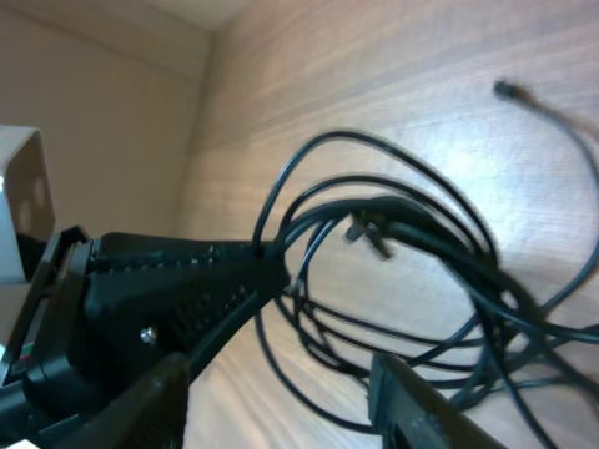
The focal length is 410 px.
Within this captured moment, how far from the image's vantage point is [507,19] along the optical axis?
28.9 cm

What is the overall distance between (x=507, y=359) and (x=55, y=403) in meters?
0.240

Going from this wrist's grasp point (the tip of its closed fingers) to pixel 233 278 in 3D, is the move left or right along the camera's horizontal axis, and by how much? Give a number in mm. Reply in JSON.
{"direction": "left", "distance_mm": 23}

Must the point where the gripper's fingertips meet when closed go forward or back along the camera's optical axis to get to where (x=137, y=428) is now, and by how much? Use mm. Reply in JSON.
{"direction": "back", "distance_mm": 32}

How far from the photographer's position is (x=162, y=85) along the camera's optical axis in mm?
827

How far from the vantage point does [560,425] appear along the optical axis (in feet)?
0.729

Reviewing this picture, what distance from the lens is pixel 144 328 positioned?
0.495 ft

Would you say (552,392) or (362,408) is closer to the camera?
(552,392)

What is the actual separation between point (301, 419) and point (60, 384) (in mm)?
324

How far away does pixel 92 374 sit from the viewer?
13.6cm

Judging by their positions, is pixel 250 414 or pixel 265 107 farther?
pixel 265 107

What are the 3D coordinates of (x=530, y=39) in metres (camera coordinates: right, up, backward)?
(0.153, 0.123, -0.271)

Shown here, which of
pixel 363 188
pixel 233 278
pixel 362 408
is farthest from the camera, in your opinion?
pixel 363 188

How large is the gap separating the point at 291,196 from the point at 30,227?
37.0 centimetres

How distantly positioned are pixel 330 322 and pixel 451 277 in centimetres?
14.2

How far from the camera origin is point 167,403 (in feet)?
0.253

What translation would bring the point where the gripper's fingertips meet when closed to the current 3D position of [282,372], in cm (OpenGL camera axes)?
(-1.5, -12.8, -35.1)

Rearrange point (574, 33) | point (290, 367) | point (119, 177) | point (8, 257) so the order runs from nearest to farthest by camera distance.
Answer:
point (8, 257) → point (574, 33) → point (290, 367) → point (119, 177)

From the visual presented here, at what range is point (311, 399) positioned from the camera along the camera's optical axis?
0.398 metres

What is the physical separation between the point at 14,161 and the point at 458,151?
0.916ft

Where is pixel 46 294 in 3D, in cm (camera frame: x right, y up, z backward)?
(-9.7, -2.7, -15.1)

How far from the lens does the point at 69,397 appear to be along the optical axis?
0.130 metres

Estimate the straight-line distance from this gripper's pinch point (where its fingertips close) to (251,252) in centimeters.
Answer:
8.4

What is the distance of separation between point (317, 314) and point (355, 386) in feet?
0.272

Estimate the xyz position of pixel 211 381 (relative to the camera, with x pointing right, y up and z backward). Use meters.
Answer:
(-0.131, -0.232, -0.596)

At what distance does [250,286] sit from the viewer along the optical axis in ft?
0.555

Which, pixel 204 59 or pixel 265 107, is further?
pixel 204 59
